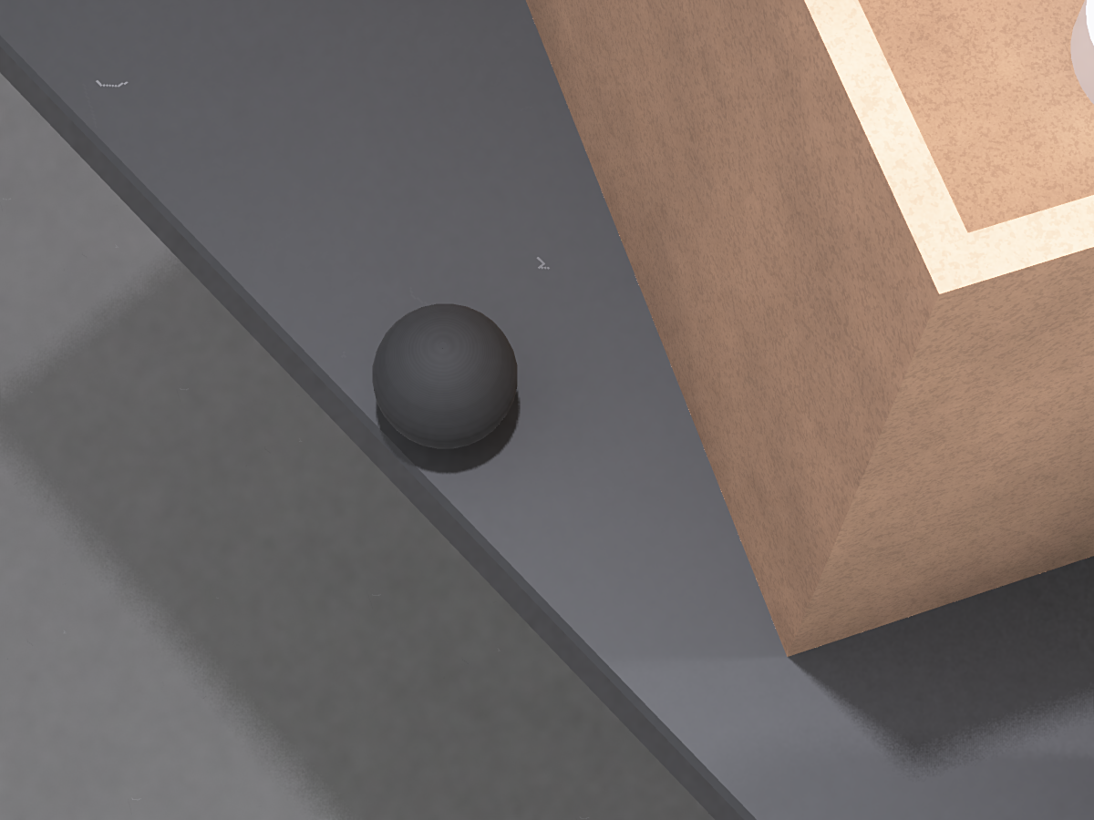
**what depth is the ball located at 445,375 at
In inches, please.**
21.9 inches

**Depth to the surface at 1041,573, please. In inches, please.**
22.7 inches

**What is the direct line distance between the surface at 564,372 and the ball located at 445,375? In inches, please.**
2.1 inches

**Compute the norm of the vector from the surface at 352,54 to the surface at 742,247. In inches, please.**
7.9 inches

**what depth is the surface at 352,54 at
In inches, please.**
25.2 inches

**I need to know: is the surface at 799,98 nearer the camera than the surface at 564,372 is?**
yes

